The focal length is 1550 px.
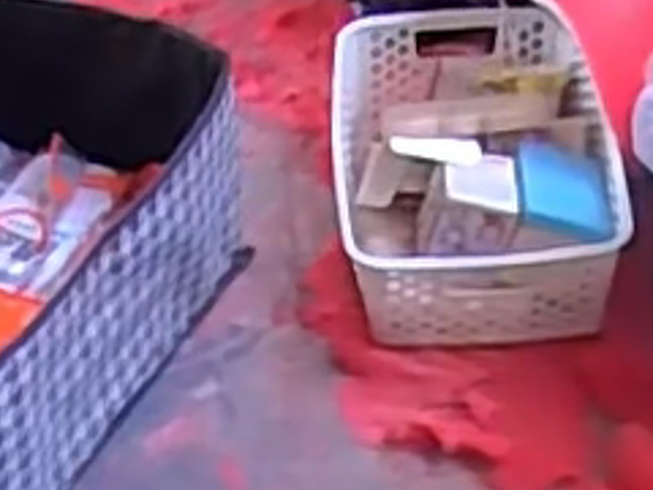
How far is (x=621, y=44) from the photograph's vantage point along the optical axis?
45.07 inches

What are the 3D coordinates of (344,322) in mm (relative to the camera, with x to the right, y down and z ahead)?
(13, 57, 1144)

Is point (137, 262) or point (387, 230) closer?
point (137, 262)

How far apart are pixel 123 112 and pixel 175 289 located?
0.603 ft

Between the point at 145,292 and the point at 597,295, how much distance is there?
317mm

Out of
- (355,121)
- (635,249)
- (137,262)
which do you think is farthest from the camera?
(355,121)

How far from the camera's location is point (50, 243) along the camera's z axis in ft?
3.762

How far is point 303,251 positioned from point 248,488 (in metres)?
0.249

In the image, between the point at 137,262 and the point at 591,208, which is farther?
the point at 591,208

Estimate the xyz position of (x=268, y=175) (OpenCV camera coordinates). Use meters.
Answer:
(-0.049, -0.057, 1.294)

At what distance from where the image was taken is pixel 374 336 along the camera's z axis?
1.124 m

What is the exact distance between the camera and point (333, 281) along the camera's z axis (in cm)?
118.0

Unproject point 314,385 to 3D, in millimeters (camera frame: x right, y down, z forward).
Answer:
(-9, 99, 1100)

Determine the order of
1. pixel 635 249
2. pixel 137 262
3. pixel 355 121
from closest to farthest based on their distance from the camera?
pixel 137 262 → pixel 635 249 → pixel 355 121

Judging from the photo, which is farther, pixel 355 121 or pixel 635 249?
pixel 355 121

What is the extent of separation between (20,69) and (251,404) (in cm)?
32.4

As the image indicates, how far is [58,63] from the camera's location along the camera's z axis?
1.173 metres

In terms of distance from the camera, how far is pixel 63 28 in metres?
1.149

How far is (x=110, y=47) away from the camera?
1.144 m

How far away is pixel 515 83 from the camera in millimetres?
1288

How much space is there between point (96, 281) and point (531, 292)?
0.329 m

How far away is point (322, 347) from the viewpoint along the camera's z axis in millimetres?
1129

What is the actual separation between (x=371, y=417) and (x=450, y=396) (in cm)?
5.7
